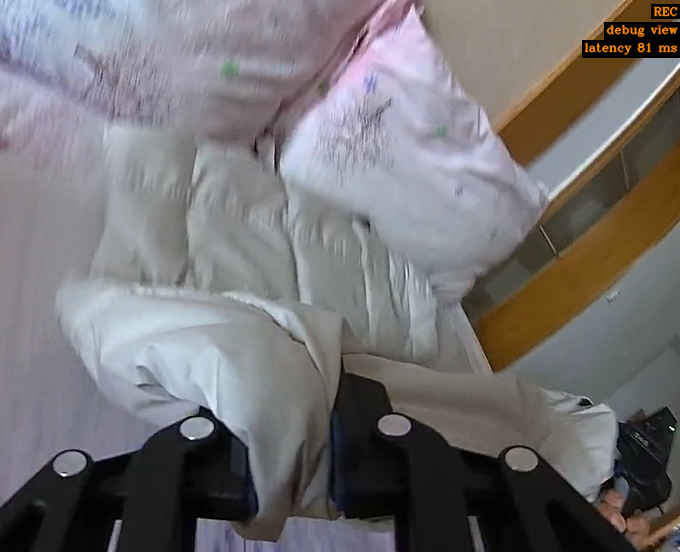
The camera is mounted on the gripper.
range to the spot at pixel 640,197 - 149.6 cm
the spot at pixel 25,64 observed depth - 31.3 cm
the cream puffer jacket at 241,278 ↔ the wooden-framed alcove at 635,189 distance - 190.8 cm
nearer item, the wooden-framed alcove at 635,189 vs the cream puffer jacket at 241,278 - The cream puffer jacket
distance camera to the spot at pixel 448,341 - 59.7 cm
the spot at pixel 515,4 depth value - 59.1 cm
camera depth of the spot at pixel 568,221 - 156.5 cm
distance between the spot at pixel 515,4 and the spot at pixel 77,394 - 84.0 cm
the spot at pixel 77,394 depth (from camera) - 22.8 cm
